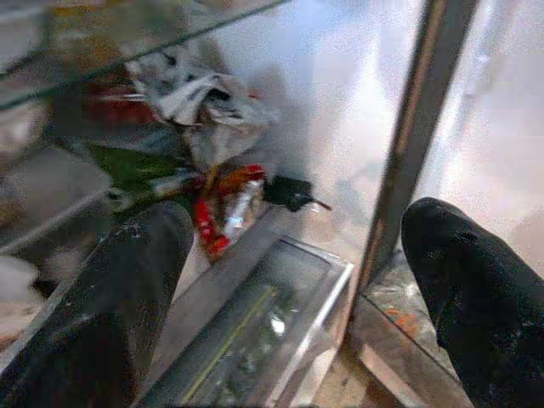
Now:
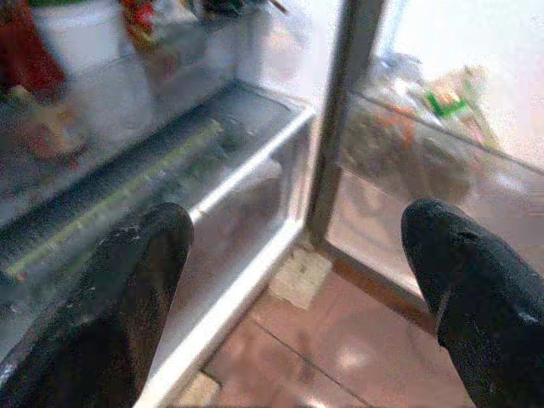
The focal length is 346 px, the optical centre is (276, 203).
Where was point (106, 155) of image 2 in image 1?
[185, 344]
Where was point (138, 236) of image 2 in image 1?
on the gripper
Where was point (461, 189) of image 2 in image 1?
hidden
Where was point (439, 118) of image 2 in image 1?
hidden
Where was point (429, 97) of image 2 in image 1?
hidden
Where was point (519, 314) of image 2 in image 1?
on the gripper
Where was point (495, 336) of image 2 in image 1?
on the gripper
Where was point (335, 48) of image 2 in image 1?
[370, 230]
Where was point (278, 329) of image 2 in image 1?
out of view
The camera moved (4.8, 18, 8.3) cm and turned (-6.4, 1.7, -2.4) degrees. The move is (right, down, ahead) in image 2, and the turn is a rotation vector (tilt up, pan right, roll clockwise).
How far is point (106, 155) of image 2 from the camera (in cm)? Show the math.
Match in image 1: (185, 344)
Lens distortion: small
With the camera's turn undone = (185, 344) rotated by (6.4, -1.7, 2.4) degrees = (173, 298)
Disparity in y = 298 - 155 = 143 px
Pixels from centre = 298 - 203 = 95 px
Depth = (focal length * move down - pixels from centre * move ahead) / disparity = (346 * 18 - 95 * 8.3) / 143 = (6228 - 788.5) / 143 = 5439.5 / 143 = 38.0 cm
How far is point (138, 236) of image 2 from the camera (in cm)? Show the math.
Match in image 1: it moves with the camera, so can't triangulate
Depth ≈ 7.2 cm
